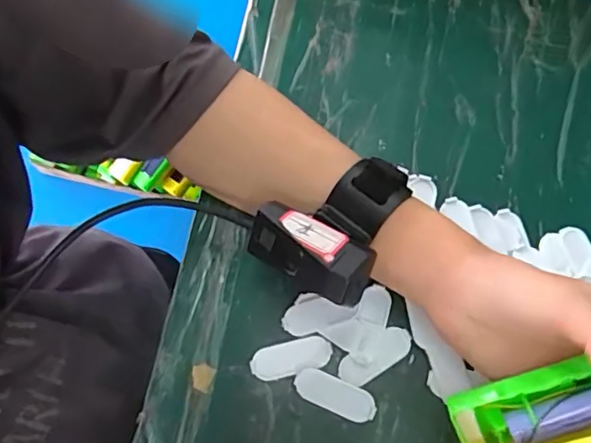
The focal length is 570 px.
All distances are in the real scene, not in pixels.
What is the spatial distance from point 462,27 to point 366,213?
0.196 metres

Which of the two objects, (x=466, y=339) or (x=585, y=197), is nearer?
(x=466, y=339)

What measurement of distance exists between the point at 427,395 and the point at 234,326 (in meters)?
0.127

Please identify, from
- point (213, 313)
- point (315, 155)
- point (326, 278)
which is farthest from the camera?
point (213, 313)

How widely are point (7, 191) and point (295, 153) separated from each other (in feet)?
0.687

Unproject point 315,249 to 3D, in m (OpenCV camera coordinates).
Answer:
(0.011, 0.015, 0.298)

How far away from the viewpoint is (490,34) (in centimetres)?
42.4

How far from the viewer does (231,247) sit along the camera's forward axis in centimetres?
37.7

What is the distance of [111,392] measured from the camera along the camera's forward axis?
0.434 metres

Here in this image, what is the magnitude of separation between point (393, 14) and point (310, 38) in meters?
0.066

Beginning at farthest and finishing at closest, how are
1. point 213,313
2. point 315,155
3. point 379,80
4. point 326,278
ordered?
point 379,80
point 213,313
point 315,155
point 326,278

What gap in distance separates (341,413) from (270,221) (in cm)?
12.7

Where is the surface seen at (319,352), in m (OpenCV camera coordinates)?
(0.015, 0.081, 0.352)

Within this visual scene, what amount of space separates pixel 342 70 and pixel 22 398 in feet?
1.056

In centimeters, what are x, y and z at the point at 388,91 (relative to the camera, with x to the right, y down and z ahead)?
(6.7, -9.4, 41.1)

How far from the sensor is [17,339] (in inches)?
15.82

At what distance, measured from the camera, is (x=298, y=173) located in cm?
33.2

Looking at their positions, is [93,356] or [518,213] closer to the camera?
[518,213]

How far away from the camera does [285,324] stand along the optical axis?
357 millimetres

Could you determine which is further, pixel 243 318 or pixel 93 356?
pixel 93 356

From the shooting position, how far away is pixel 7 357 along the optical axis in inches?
15.52

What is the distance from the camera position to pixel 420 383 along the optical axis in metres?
0.348

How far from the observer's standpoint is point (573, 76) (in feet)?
1.356
